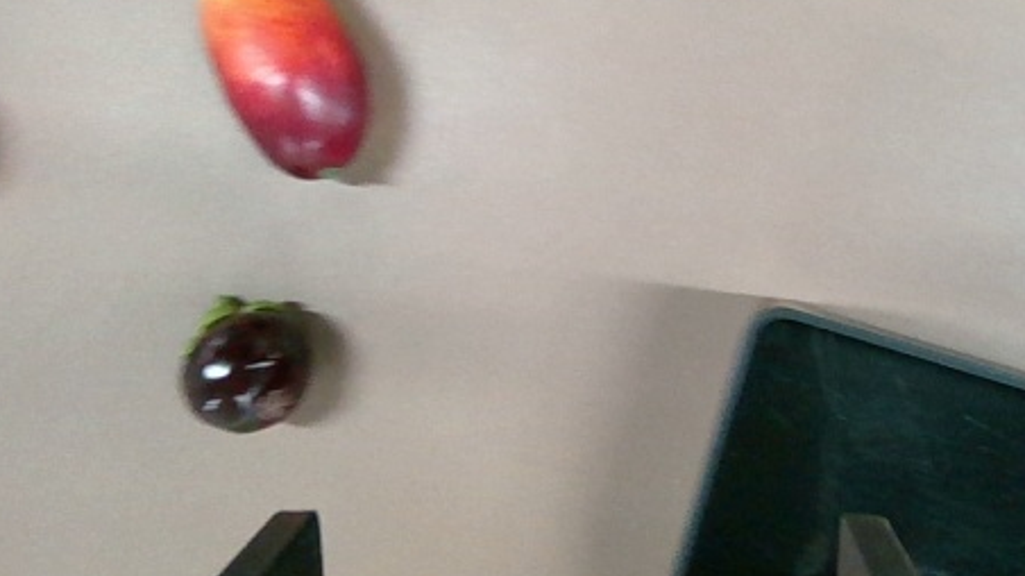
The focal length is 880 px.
**Quick one: is the small dark fruit under 0.024 m wide? Reply YES or NO.**
NO

**What's the depth of the small dark fruit in this frame? (Unit: m)**
0.42

**Please report the distance between the lens and the box. (Unit: m)**
0.43

